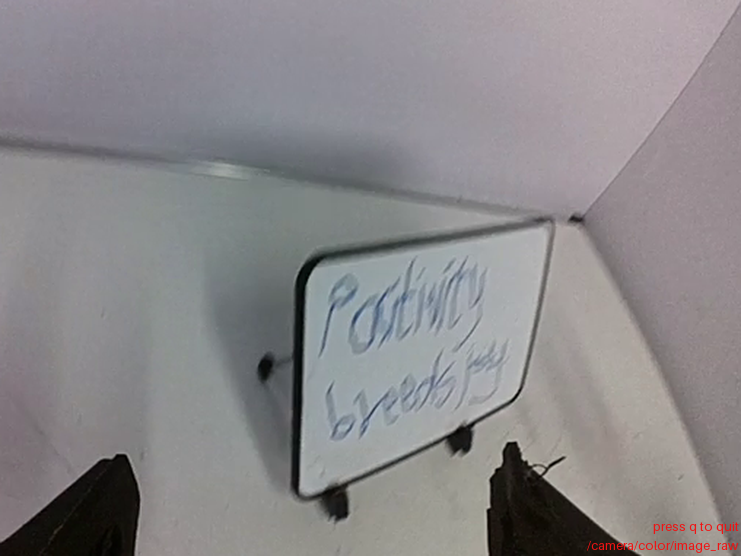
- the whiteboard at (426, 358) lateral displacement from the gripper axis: 3.6 inches to the right.
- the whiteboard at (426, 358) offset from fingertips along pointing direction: 10.0 inches.
